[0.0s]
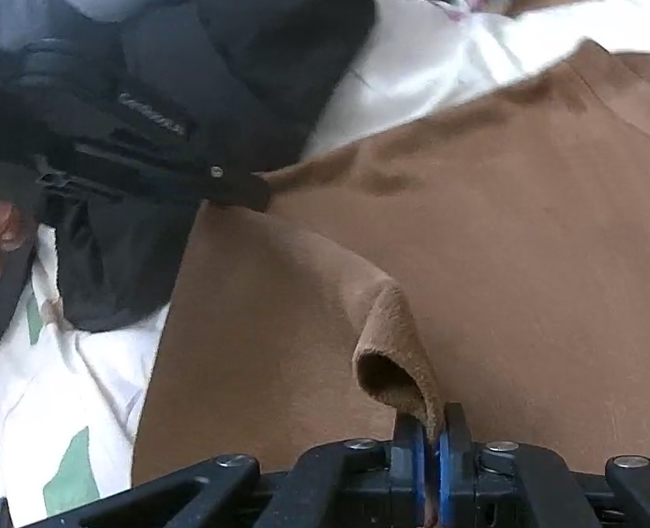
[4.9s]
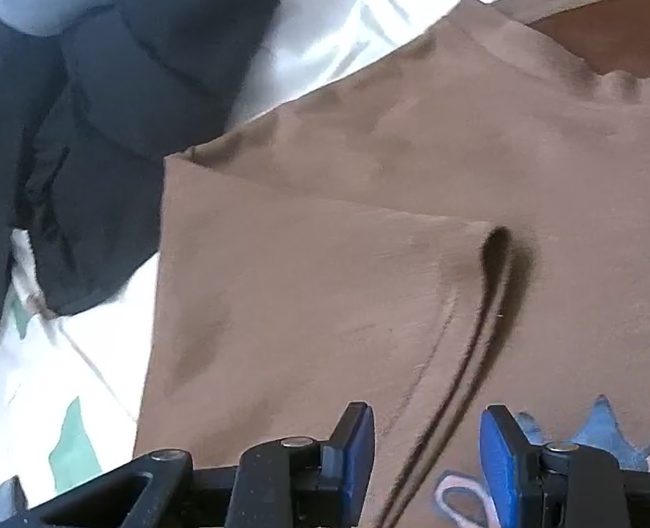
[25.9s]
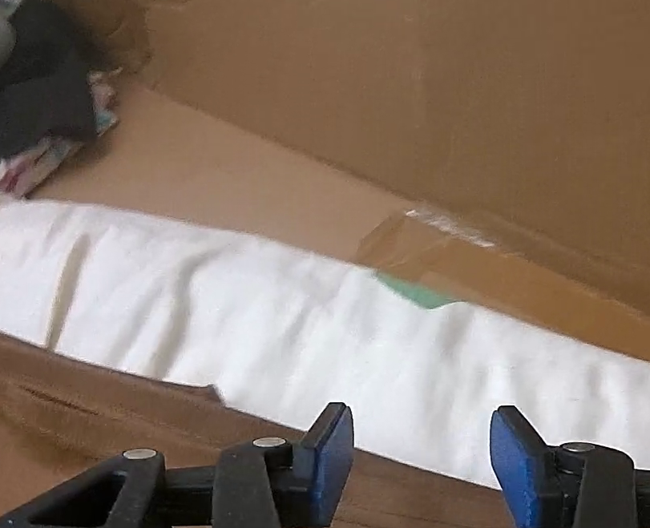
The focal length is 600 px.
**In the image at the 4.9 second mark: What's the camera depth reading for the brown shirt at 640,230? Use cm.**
17.8 centimetres

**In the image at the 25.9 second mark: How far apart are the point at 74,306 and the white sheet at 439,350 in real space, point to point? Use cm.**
17.0 centimetres

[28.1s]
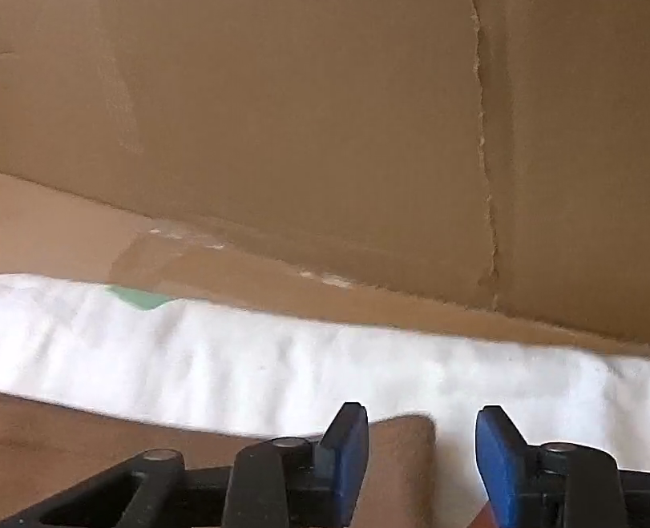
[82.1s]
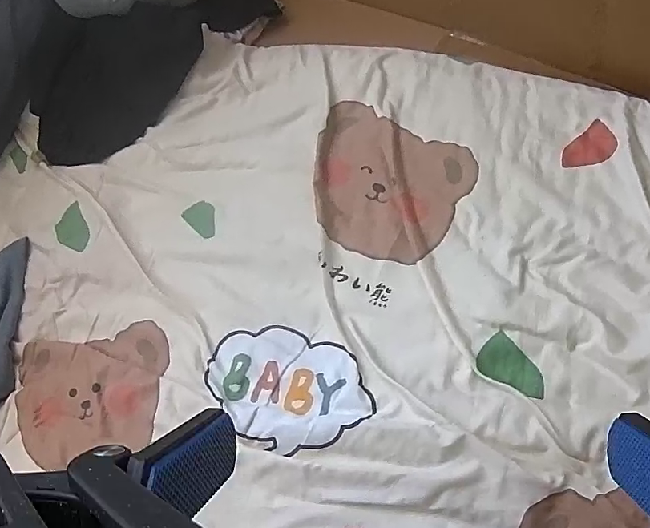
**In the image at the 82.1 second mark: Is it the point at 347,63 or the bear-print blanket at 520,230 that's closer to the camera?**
The bear-print blanket at 520,230

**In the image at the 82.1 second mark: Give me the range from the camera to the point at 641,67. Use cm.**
62.4 centimetres

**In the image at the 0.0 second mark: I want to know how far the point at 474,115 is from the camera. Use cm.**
26.1 centimetres

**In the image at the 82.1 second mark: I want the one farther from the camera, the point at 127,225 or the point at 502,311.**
The point at 127,225

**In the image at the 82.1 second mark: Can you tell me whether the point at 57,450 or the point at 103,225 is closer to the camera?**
The point at 57,450

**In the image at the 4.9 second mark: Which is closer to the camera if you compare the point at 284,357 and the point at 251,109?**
The point at 284,357

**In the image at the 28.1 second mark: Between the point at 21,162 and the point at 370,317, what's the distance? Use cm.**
33.4 centimetres

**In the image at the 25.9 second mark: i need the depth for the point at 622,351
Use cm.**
22.7 centimetres

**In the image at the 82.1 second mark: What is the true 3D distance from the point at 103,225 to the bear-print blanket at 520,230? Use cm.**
51.5 centimetres

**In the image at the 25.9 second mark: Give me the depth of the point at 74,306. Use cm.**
26.7 centimetres

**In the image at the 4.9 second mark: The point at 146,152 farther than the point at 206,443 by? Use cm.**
9.1 centimetres

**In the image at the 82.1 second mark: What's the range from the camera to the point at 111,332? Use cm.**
65.8 centimetres

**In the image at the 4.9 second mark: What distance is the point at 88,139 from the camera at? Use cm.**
36.8 centimetres

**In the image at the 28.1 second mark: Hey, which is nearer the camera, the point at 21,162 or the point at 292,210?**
The point at 292,210

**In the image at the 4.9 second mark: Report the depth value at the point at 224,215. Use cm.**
29.4 centimetres

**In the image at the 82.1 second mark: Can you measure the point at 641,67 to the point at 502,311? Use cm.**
36.3 centimetres

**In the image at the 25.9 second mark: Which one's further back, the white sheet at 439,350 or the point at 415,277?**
The point at 415,277

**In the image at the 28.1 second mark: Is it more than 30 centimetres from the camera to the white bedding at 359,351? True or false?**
False

